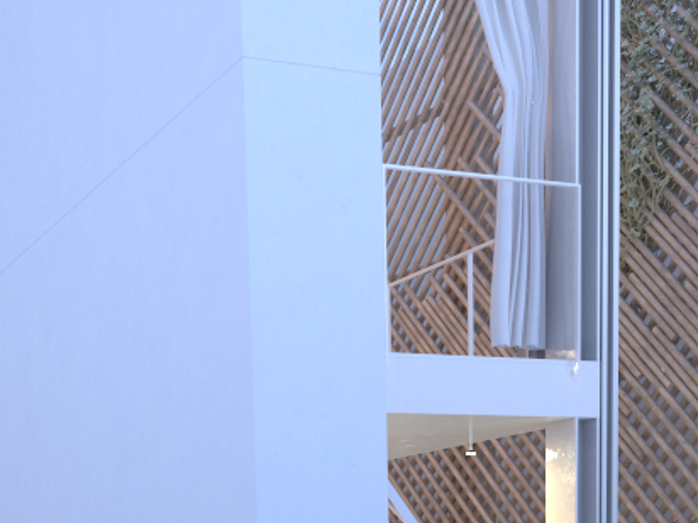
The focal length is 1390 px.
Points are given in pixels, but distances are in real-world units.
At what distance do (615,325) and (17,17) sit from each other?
229 cm

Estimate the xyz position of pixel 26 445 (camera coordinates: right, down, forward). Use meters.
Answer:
(-0.62, 0.33, 2.72)

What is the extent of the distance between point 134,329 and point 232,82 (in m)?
0.45

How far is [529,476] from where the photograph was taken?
7239 millimetres

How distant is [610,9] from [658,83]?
2.30m

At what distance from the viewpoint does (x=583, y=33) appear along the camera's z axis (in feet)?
15.5

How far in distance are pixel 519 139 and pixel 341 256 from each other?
277cm

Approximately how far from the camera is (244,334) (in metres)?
1.84

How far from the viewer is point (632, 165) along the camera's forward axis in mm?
6916

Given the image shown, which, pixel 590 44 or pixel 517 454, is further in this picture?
pixel 517 454

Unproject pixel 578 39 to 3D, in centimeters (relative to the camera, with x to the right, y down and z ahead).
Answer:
(65, -58, 461)

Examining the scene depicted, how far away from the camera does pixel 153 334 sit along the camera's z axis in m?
2.13

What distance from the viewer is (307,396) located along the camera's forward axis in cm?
184

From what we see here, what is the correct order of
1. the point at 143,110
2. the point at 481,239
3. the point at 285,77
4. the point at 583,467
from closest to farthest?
the point at 285,77 → the point at 143,110 → the point at 583,467 → the point at 481,239

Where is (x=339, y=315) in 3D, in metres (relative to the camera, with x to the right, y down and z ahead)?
(-0.01, 0.07, 1.89)

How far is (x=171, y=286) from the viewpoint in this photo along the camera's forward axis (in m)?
2.07

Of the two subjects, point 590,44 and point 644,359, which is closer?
point 590,44

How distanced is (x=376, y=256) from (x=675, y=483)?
476 cm

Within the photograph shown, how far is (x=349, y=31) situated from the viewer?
6.47 ft

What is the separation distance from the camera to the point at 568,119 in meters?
4.59

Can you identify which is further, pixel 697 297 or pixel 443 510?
pixel 443 510

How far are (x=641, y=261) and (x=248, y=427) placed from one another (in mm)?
5137

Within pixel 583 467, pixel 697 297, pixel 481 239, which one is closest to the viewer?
pixel 583 467
